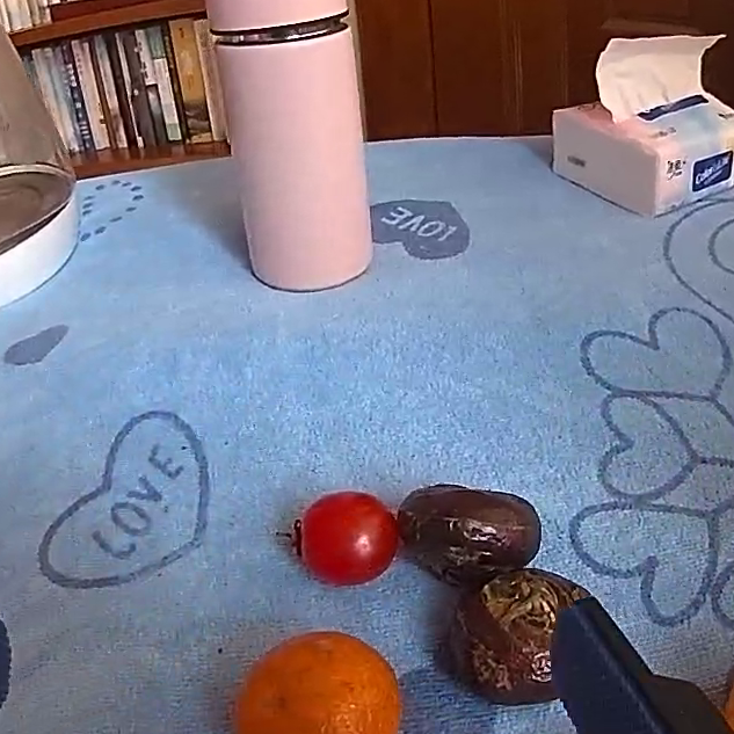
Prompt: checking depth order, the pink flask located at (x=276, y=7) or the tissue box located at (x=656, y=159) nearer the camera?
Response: the pink flask

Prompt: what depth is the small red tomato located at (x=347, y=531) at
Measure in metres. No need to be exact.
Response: about 0.20 metres

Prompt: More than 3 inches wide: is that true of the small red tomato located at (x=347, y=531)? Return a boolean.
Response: false

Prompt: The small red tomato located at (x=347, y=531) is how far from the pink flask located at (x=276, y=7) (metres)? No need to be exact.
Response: about 0.22 metres

